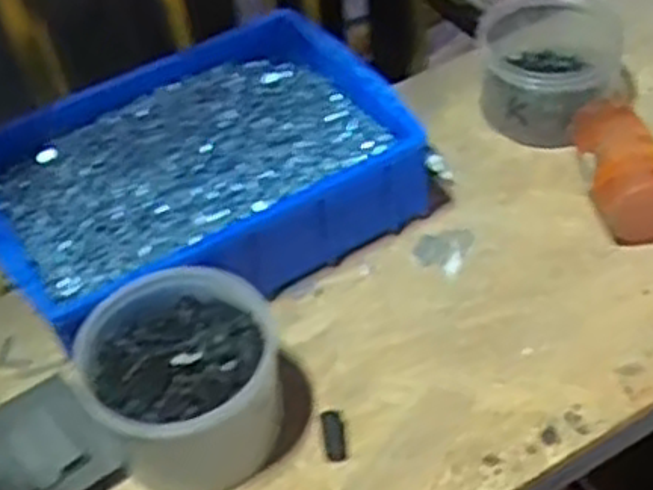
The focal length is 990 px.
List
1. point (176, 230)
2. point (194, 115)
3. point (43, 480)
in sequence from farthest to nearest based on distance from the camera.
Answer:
point (194, 115) → point (176, 230) → point (43, 480)

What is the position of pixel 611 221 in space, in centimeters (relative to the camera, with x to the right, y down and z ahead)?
(20.8, -1.7, 71.5)

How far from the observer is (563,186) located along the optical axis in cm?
77.1

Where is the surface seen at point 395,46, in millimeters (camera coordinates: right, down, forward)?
(98, -283, 1410)

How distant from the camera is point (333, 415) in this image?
64.3 cm

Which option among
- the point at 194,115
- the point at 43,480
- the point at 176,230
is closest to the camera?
the point at 43,480

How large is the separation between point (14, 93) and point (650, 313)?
61.6 cm

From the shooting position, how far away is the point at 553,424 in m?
0.629

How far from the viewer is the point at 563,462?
24.29 inches

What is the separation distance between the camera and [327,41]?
0.800 meters

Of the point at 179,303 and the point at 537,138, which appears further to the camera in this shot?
the point at 537,138

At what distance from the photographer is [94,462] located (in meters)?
0.617

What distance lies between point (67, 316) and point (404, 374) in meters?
0.220

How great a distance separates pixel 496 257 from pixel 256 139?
0.672 ft

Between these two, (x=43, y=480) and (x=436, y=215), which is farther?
(x=436, y=215)

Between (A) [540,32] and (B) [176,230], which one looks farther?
(A) [540,32]

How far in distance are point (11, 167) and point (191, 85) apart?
0.492 ft

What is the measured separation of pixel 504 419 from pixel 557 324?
8.7 centimetres

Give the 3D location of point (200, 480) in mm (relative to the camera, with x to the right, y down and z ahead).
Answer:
(-77, 144, 618)

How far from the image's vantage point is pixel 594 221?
72.9 cm

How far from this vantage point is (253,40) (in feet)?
2.685

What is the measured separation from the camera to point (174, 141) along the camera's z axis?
2.487ft

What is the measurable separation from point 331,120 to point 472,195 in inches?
4.87
